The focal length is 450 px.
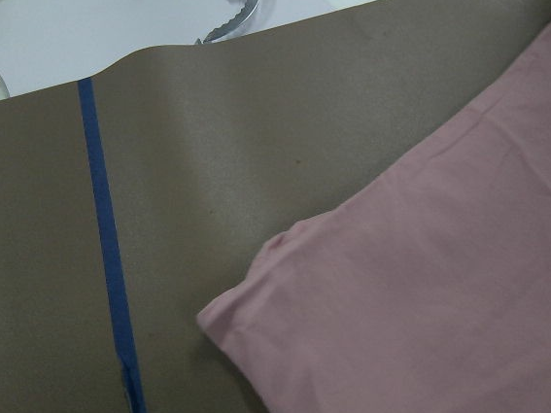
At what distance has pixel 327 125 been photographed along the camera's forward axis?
293 mm

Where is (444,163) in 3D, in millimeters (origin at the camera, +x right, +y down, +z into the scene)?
(104, -26, 277)

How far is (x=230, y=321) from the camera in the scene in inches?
9.45

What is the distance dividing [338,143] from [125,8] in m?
0.344

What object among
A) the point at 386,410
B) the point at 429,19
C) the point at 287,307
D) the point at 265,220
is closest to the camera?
the point at 386,410

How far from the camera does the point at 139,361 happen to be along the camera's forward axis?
233 mm

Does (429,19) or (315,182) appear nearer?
(315,182)

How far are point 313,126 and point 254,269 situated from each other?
0.103m

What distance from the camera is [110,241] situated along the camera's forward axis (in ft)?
0.866

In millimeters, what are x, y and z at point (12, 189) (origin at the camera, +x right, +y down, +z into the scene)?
(-164, -10, 282)

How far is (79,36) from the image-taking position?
1.577ft

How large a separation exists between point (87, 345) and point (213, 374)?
0.226ft

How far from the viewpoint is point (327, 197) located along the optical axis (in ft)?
0.886

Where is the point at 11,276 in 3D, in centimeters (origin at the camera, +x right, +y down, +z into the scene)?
(-15.0, 4.0, 25.7)

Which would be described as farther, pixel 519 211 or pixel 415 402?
pixel 519 211

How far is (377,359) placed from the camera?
0.749ft

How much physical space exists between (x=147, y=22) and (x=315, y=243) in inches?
13.95

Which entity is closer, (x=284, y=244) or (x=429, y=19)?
(x=284, y=244)

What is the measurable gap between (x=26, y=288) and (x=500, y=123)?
0.302m

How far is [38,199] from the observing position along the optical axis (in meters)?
0.278

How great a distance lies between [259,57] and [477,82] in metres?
0.150

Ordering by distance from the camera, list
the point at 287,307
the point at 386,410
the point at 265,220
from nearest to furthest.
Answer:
the point at 386,410
the point at 287,307
the point at 265,220

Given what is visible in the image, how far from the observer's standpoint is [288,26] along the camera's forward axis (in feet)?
1.099
